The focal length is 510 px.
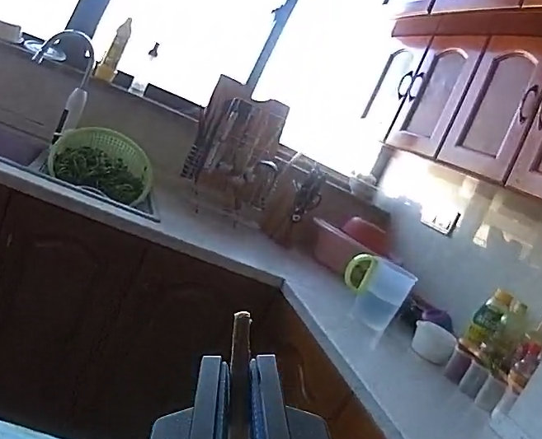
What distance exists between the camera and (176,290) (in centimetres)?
123.8

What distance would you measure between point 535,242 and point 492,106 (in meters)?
0.394

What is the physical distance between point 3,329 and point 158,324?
0.405 metres

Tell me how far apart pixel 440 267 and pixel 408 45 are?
0.795 meters

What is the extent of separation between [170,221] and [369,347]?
60.8 centimetres

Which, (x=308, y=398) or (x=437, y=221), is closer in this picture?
(x=308, y=398)

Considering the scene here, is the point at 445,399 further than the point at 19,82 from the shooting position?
No

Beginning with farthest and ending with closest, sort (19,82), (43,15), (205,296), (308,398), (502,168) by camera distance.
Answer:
(43,15), (19,82), (205,296), (502,168), (308,398)

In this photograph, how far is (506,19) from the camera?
1.172 meters

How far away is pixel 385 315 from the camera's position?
125.4 cm

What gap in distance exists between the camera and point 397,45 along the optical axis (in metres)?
1.791

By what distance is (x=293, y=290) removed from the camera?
4.072 ft

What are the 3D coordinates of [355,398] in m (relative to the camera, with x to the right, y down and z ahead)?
(0.157, 0.326, 0.883)

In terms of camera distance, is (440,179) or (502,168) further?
(440,179)

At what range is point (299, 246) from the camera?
1.722 metres

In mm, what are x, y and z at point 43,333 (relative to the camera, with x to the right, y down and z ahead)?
(-572, 285, 1167)

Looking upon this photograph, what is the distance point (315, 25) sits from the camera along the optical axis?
1.897 m

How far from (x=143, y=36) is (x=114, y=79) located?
0.650 feet

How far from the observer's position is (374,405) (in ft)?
2.699

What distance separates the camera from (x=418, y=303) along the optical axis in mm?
1510

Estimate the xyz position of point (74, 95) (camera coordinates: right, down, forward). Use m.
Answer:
(-0.582, -0.379, 1.410)

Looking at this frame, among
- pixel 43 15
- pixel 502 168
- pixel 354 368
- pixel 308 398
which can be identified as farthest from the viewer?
pixel 43 15

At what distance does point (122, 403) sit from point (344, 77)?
1.460 meters
